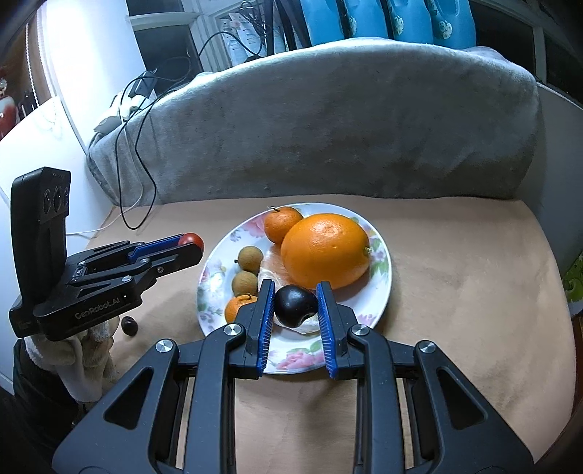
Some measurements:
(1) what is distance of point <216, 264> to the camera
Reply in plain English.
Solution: 22.4 cm, roughly.
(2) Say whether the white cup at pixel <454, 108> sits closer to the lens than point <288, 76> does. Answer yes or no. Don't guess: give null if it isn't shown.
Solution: null
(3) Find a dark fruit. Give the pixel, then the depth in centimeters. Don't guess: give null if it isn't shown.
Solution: <295, 306>, 10.9 cm
